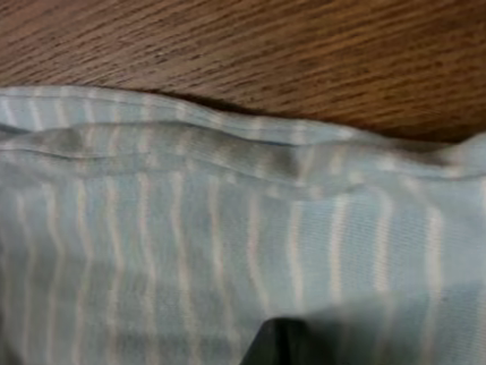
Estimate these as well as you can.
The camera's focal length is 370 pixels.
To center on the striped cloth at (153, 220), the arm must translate left.
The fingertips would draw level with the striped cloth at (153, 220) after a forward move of 0.019 m.
